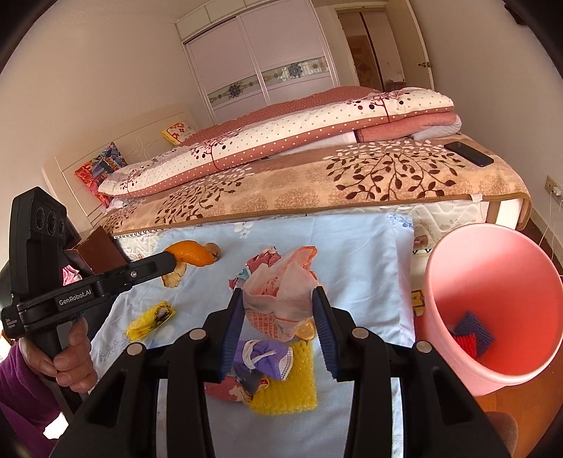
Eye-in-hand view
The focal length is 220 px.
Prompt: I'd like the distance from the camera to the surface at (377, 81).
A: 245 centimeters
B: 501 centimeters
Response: A: 245 centimeters

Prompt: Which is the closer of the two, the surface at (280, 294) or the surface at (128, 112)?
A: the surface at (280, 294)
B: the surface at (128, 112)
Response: A: the surface at (280, 294)

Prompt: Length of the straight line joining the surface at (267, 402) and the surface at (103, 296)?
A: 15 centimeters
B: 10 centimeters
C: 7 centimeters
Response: A: 15 centimeters

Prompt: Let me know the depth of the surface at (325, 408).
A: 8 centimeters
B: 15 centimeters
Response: B: 15 centimeters

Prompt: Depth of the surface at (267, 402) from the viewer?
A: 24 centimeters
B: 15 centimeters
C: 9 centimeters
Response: B: 15 centimeters

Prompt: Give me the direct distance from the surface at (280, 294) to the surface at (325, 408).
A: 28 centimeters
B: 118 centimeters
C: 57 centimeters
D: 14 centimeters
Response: D: 14 centimeters

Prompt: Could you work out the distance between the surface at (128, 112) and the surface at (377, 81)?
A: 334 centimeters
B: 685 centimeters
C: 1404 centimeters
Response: A: 334 centimeters

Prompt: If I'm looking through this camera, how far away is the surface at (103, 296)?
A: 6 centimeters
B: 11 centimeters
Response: B: 11 centimeters

